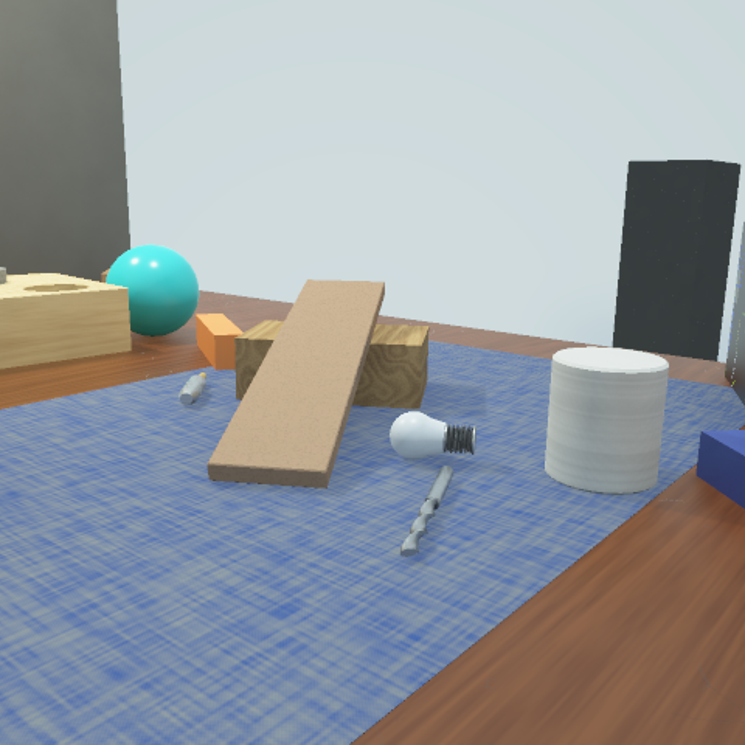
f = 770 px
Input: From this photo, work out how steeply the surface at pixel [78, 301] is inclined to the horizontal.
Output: 90°
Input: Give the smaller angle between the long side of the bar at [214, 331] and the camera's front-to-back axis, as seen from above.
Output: 20°
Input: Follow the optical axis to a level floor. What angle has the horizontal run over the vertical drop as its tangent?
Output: 77°
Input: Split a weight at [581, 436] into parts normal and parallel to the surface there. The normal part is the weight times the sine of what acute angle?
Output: 0°
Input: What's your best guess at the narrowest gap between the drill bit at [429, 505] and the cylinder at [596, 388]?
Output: 1.4 inches
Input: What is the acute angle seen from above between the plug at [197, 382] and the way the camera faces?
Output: 3°
